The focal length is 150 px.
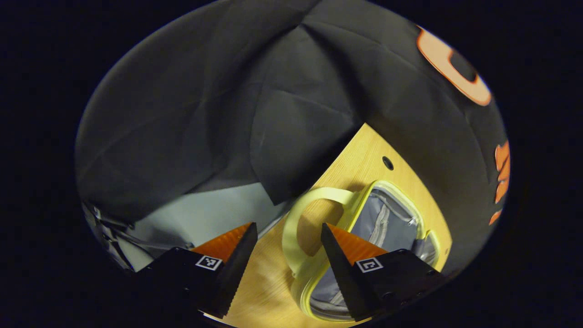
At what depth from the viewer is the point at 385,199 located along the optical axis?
0.835ft

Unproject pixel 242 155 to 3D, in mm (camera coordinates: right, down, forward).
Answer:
(-221, -65, 646)

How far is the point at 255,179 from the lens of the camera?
813 millimetres

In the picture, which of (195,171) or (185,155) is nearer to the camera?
(185,155)

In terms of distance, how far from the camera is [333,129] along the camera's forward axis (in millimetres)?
583

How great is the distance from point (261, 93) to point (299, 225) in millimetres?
477

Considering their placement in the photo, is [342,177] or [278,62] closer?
[342,177]

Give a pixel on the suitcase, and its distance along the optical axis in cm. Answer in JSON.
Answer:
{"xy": [387, 223], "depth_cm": 23.1}

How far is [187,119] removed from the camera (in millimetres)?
322

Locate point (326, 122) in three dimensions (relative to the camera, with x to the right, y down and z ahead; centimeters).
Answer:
(14.8, -21.1, 56.3)

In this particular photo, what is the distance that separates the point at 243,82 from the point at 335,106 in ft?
1.15

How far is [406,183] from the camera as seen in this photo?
402mm

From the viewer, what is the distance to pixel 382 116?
1.353ft

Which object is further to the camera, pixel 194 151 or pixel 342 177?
pixel 194 151

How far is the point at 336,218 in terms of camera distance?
7.79 inches

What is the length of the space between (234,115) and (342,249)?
0.51m

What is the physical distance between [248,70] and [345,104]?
36.9 centimetres

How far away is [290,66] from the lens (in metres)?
0.38
